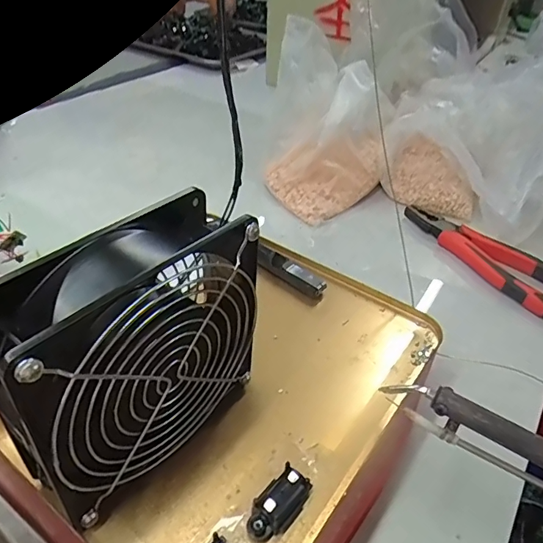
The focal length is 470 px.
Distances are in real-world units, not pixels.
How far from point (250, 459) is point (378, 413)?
0.07 metres

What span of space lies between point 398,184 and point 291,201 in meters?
0.14

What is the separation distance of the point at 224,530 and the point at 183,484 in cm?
3.1

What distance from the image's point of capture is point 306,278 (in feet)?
1.13

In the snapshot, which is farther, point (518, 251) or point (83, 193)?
point (83, 193)

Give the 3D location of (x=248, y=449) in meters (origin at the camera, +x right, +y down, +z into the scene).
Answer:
(-0.013, 0.096, 0.253)

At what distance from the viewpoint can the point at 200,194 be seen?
0.752 ft

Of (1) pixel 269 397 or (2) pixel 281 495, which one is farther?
(1) pixel 269 397

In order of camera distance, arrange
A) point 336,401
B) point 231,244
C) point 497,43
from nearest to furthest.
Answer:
point 231,244 < point 336,401 < point 497,43

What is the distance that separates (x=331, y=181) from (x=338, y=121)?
0.07 m

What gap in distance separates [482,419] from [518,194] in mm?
331

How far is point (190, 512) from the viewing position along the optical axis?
0.23m

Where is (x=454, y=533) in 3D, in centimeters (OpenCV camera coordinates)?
(11.0, 15.8, 28.2)

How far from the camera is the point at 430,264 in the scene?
529 millimetres

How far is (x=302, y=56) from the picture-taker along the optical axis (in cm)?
60.1

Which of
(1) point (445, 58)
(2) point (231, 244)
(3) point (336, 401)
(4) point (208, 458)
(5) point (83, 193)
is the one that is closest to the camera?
(2) point (231, 244)

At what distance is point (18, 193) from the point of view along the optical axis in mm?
543

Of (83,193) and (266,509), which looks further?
(83,193)

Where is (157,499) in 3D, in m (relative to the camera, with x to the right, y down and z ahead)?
(-0.056, 0.112, 0.228)

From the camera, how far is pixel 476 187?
520mm

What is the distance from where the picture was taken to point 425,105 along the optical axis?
565 mm

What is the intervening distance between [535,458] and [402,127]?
438 millimetres

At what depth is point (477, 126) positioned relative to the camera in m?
0.56
